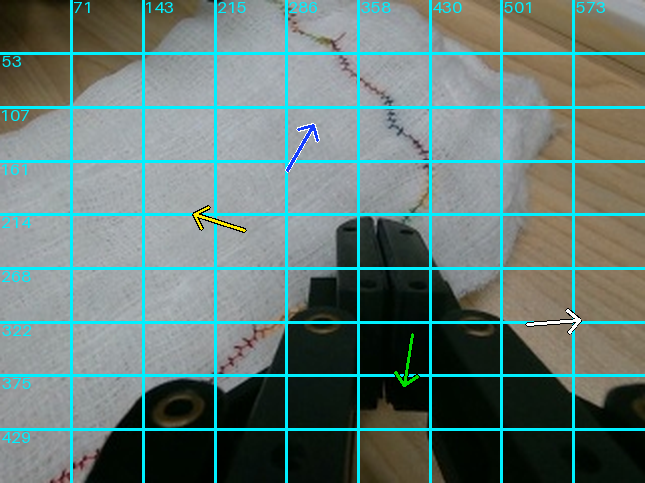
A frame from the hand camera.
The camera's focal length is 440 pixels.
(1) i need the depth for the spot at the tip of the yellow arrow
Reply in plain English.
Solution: Looks like 129 millimetres.
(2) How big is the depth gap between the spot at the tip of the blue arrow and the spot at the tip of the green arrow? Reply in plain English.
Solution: The spot at the tip of the blue arrow sits 60 millimetres further back.
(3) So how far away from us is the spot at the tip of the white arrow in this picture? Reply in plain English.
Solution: Estimated at 108 millimetres.
